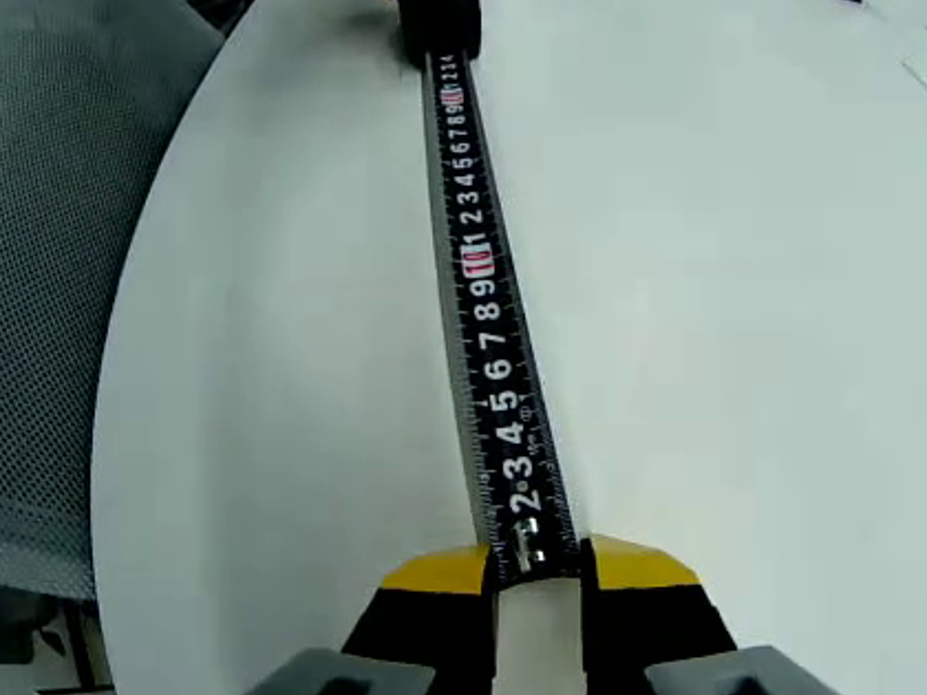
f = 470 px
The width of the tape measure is 2.5 centimeters.
